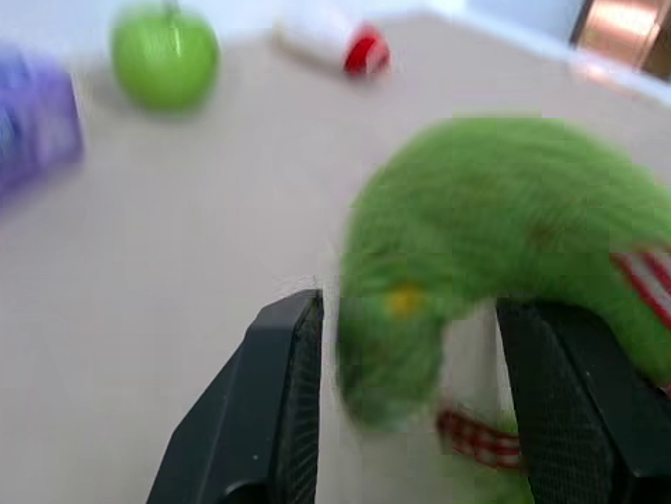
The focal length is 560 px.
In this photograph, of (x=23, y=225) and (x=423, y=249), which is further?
(x=23, y=225)

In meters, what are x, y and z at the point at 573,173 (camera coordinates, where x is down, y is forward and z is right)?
(-0.012, 0.080, 0.035)

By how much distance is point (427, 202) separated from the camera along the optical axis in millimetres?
87

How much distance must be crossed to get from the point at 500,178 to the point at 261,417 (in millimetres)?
49

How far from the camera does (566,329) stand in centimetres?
7.6

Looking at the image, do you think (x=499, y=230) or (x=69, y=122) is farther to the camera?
(x=69, y=122)

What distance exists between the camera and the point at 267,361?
0.237 ft

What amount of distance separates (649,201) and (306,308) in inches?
2.09

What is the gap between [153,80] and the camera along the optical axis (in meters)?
0.398

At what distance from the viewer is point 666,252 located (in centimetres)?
7.5

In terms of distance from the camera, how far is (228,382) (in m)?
0.071

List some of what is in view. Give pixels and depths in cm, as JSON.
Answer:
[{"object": "small fuzzy lime-green plush keychain", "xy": [543, 219], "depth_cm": 8.0}]

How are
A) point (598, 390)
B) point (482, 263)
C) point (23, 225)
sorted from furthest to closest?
point (23, 225) → point (482, 263) → point (598, 390)

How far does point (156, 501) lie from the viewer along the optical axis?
62 mm

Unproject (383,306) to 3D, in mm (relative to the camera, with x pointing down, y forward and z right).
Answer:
(9, 91, 8)

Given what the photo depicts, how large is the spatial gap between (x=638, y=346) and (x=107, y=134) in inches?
15.26

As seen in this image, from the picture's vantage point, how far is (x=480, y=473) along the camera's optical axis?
97mm
